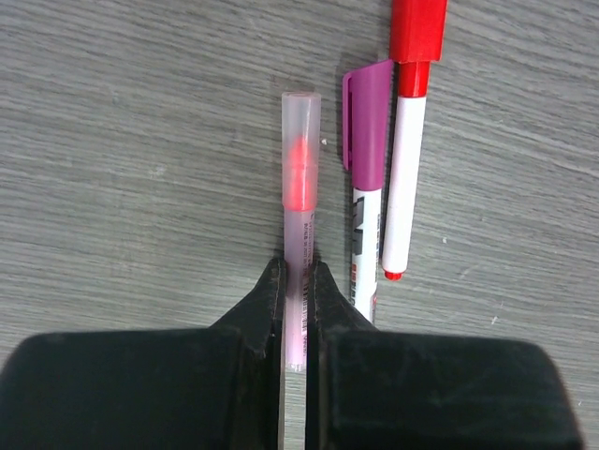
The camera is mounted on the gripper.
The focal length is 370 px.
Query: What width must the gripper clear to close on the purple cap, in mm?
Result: about 14 mm
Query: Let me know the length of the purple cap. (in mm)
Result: about 39 mm
